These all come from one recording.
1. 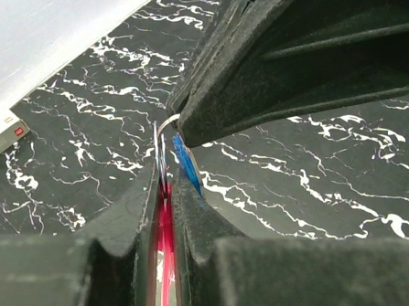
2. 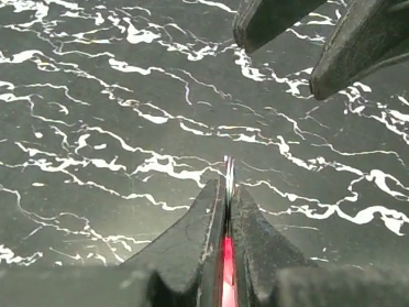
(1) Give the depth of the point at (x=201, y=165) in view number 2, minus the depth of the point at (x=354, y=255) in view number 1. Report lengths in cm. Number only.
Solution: 40.0
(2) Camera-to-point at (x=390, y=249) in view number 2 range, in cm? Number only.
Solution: 38.2
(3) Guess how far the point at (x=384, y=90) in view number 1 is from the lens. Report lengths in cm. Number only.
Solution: 12.0
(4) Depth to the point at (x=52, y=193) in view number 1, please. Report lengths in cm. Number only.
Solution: 48.0
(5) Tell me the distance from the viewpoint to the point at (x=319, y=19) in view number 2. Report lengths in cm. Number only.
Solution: 54.7
